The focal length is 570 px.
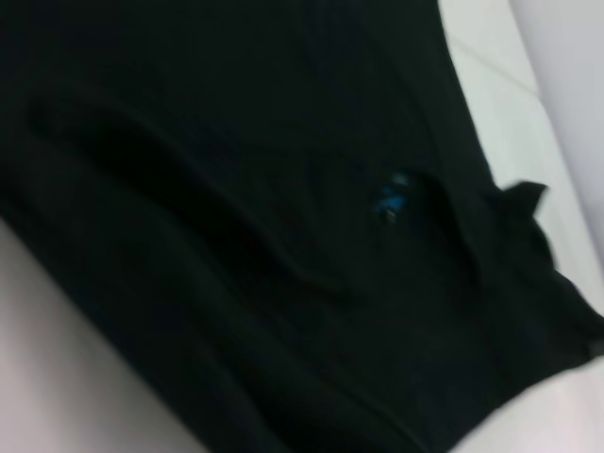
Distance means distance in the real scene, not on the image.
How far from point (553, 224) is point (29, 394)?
66.7 centimetres

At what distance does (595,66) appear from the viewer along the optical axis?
84.0 centimetres

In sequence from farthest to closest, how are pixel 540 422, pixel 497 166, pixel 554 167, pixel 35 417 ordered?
pixel 554 167 → pixel 497 166 → pixel 540 422 → pixel 35 417

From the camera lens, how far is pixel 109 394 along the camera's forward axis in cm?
18.7

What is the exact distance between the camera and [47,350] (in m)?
0.176

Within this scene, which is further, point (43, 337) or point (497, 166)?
point (497, 166)

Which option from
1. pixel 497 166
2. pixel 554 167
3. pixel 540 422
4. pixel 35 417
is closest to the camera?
pixel 35 417

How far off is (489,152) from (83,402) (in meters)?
0.515

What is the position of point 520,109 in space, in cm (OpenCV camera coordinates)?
(29.6, -16.0, 76.3)

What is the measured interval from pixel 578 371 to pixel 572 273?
14.8 centimetres

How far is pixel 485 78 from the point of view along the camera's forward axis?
68.2 cm

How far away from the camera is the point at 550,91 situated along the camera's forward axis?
0.879 meters

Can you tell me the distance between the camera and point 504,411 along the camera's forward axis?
0.420 meters

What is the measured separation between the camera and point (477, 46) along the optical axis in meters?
0.696

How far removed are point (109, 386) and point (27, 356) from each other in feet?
0.094

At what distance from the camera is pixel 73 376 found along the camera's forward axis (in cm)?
18.0

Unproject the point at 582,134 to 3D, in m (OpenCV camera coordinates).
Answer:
(0.421, -0.141, 0.851)

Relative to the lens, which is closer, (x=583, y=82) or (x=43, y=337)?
(x=43, y=337)

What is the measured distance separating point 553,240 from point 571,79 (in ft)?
1.036

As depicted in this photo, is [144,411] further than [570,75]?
No

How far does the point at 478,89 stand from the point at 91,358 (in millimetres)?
569

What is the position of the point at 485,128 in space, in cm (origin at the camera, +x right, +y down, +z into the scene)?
(20.2, -10.8, 61.7)

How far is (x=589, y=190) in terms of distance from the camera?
846 millimetres
